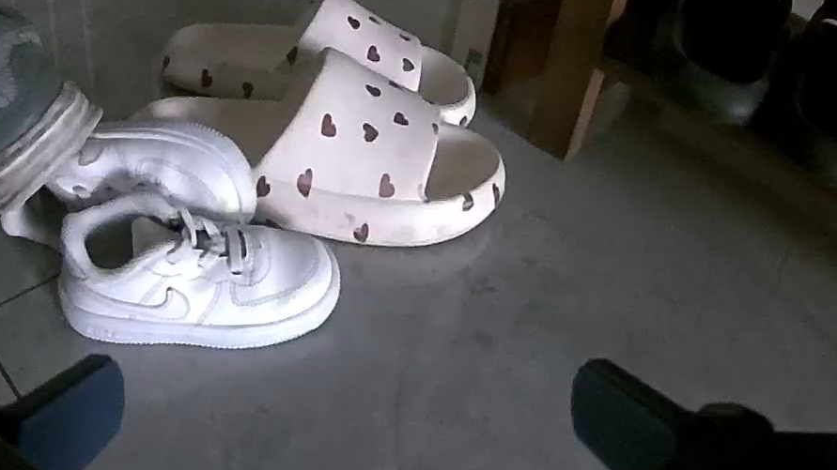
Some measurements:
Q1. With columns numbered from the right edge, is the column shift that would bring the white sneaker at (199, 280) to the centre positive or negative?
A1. Negative

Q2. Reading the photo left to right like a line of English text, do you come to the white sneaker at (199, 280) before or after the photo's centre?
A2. Before

